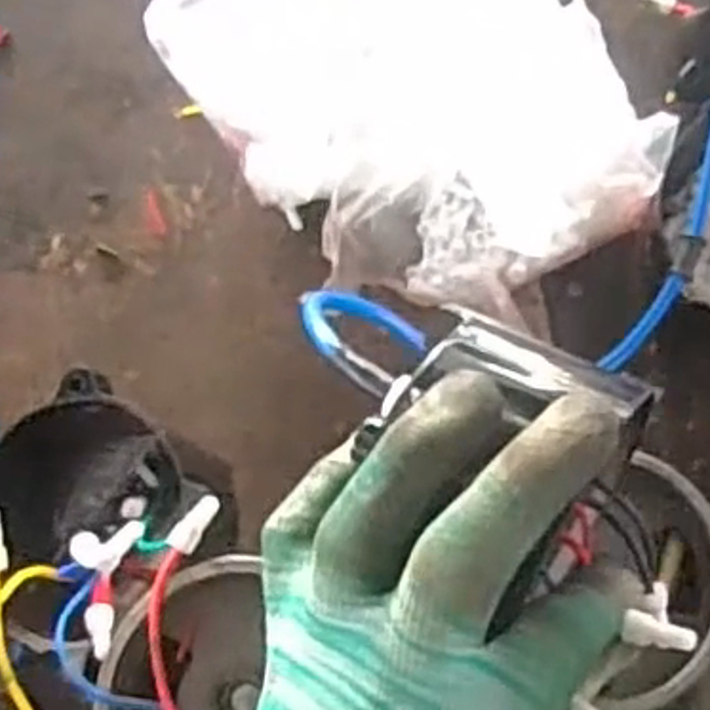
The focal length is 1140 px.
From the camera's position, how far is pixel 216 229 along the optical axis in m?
0.627

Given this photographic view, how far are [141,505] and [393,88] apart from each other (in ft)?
0.861

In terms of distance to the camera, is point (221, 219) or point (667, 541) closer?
point (667, 541)

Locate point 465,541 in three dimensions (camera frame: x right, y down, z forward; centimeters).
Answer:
(2.7, 4.5, 27.4)

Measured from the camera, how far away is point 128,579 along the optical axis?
41.5 cm

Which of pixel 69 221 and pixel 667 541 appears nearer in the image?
pixel 667 541

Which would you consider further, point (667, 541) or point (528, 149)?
point (528, 149)

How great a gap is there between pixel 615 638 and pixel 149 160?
416mm

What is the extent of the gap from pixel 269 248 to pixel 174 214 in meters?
0.056

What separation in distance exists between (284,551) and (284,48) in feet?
1.132

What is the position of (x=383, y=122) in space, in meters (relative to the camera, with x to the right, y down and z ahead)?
(0.015, -0.123, 0.600)

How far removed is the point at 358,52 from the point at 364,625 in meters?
0.382

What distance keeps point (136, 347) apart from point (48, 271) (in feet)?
0.203

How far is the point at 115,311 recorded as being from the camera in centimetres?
61.7

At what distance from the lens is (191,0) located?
598 millimetres

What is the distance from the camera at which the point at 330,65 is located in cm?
59.9

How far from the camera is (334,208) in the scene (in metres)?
0.563

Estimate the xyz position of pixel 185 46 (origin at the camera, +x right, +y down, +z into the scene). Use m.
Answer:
(-0.089, -0.162, 0.603)

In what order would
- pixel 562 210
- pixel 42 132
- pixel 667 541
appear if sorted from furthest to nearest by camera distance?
pixel 42 132
pixel 562 210
pixel 667 541

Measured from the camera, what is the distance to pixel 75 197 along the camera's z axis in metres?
0.633

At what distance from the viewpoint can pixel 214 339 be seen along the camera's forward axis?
62.0cm

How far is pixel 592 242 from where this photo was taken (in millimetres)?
583

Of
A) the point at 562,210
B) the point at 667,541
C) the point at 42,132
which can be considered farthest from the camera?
the point at 42,132
